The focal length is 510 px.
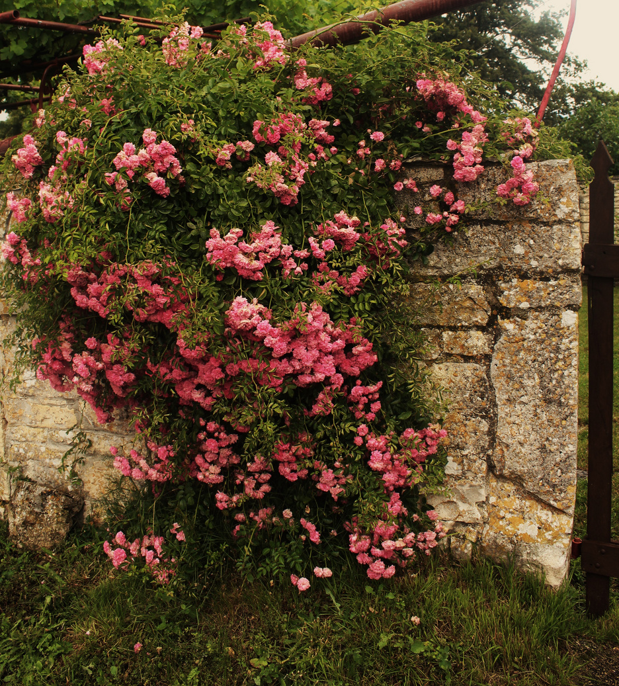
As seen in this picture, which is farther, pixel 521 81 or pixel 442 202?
pixel 521 81

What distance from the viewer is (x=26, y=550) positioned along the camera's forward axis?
3.23m

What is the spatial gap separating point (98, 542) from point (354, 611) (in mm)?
1650

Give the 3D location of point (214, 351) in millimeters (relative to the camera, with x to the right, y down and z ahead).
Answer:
(-393, 35, 2122)

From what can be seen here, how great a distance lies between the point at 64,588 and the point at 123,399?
1.10 meters

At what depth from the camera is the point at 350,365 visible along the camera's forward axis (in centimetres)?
240

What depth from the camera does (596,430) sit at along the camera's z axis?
254 cm

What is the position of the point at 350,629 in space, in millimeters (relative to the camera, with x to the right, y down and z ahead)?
(184, 1276, 2298)

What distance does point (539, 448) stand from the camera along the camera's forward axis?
2.52 meters

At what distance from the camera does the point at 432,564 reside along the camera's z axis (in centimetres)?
259

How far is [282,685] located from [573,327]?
2019 millimetres

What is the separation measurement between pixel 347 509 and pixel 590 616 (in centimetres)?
129

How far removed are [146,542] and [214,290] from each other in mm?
1432

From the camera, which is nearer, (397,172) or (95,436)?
(397,172)

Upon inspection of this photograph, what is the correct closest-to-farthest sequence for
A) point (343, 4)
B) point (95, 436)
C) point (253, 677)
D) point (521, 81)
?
point (253, 677) → point (95, 436) → point (343, 4) → point (521, 81)

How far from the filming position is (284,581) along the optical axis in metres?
2.52

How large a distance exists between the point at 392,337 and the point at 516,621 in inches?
54.3

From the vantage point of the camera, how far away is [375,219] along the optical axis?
254cm

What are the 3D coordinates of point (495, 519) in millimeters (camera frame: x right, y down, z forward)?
(939, 891, 2605)

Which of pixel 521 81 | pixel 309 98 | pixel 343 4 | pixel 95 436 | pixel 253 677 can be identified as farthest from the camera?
pixel 521 81

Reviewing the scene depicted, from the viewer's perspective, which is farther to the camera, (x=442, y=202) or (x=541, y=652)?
(x=442, y=202)

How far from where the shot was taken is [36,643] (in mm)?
2464

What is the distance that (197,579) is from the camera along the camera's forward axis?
8.48 ft
